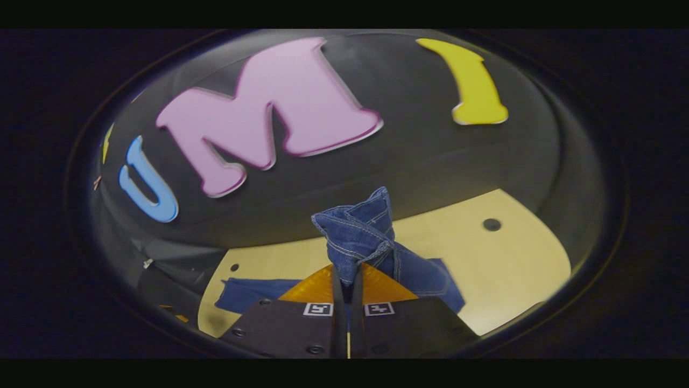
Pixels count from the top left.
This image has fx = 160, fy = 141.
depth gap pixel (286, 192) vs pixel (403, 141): 65 mm
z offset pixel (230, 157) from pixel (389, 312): 199 mm
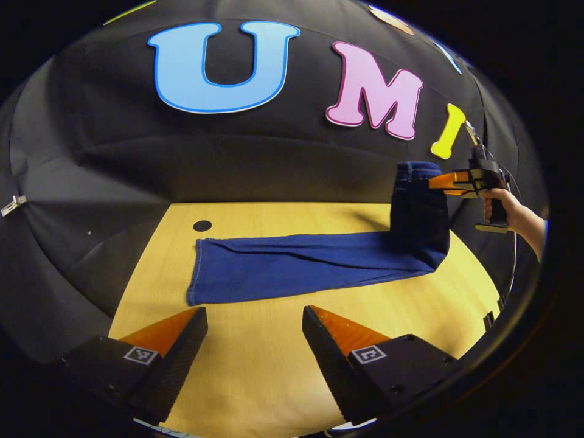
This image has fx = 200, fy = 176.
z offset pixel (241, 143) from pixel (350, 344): 350 mm
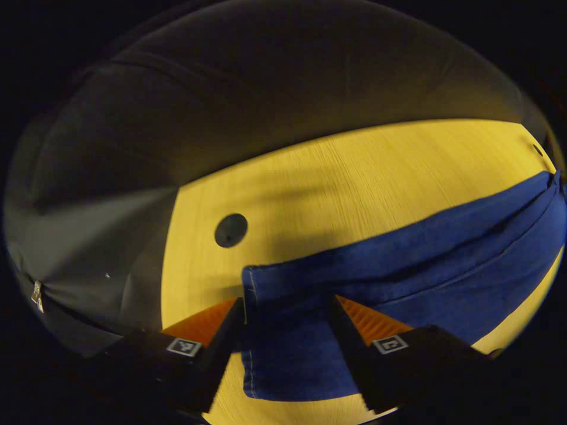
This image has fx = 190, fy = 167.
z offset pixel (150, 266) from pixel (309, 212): 133 mm
